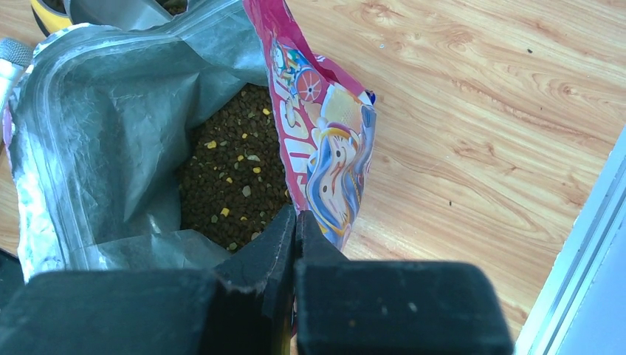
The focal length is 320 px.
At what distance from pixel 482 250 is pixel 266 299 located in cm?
44.7

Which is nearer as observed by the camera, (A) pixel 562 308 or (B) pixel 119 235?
(B) pixel 119 235

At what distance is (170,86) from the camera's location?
254 millimetres

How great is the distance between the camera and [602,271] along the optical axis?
0.42m

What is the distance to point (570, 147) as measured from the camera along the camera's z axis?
16.44 inches

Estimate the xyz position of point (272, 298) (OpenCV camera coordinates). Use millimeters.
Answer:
(-8, 25, 66)

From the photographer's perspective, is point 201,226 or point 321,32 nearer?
point 201,226

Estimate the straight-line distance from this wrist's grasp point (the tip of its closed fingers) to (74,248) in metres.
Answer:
0.14

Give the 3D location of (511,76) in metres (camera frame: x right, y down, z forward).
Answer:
(0.272, -0.133, 0.423)

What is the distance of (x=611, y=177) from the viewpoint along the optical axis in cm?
41.4

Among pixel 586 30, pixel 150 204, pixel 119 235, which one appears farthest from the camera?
pixel 586 30

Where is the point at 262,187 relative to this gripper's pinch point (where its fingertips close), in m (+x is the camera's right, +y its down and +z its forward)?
(-0.046, -0.005, 0.196)

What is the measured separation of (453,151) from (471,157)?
25mm

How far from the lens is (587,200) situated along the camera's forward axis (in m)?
0.42

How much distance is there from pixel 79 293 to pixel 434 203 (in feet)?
1.46

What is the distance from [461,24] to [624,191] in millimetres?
306

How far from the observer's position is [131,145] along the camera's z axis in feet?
0.78

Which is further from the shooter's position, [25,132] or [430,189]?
[430,189]

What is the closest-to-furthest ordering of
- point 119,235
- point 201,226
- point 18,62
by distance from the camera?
1. point 119,235
2. point 201,226
3. point 18,62

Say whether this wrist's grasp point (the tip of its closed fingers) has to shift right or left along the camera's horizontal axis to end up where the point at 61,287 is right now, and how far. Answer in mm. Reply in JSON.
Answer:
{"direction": "left", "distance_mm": 20}

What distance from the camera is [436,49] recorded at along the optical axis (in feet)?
1.42

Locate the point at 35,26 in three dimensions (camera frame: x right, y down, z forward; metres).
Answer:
(-0.420, -0.227, 0.480)

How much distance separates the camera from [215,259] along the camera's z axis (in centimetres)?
26.3

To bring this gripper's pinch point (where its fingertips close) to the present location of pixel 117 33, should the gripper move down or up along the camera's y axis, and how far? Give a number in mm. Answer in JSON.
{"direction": "up", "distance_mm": 101}

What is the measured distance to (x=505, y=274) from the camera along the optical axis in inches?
16.75

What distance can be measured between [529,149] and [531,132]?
2.4 centimetres

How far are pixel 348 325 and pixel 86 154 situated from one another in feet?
0.73
